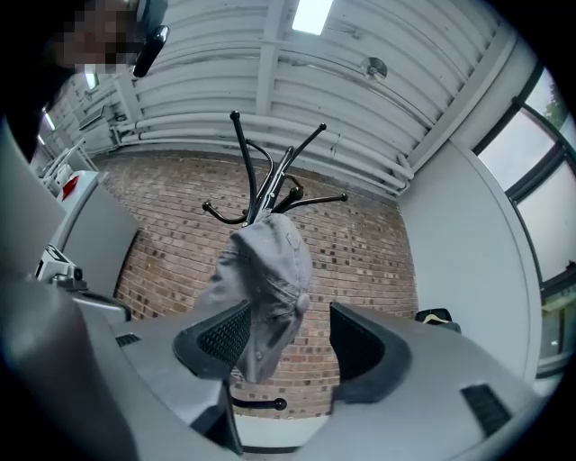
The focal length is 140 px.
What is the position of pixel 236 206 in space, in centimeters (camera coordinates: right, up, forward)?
(-42.6, 20.6, 105.4)

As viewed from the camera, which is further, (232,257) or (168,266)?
(168,266)

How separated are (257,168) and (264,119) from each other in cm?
47.6

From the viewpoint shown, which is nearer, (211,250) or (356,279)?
(211,250)

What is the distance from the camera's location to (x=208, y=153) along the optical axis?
4.170 ft

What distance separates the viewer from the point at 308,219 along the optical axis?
1.14 meters

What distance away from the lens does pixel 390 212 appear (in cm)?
142.2

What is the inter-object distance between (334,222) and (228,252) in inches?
44.45

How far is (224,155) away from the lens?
1.30m

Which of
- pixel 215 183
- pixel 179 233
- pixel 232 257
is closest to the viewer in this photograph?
pixel 232 257

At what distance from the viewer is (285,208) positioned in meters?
0.21

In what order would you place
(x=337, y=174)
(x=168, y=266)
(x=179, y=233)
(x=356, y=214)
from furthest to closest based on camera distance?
(x=337, y=174) > (x=356, y=214) > (x=179, y=233) > (x=168, y=266)

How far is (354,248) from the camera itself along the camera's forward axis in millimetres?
1097

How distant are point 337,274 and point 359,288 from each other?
23.1 centimetres

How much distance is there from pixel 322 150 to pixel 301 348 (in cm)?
161.9

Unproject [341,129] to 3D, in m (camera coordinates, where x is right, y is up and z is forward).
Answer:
(0.585, 1.137, 1.236)

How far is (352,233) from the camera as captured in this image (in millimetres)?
1161

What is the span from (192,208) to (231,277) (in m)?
1.12

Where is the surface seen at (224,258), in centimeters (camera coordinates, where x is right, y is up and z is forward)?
(-7.8, -3.3, 15.4)

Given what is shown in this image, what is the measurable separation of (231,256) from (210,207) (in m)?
0.20

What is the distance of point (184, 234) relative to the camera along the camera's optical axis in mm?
868

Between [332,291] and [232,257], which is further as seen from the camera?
[332,291]

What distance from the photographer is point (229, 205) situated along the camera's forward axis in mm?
1047
